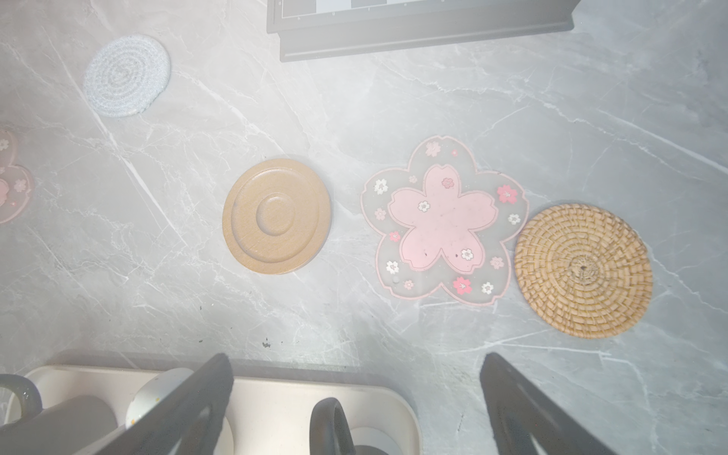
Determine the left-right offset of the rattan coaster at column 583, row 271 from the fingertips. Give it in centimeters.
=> right by 19.9 centimeters
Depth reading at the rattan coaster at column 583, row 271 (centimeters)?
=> around 22.0 centimeters
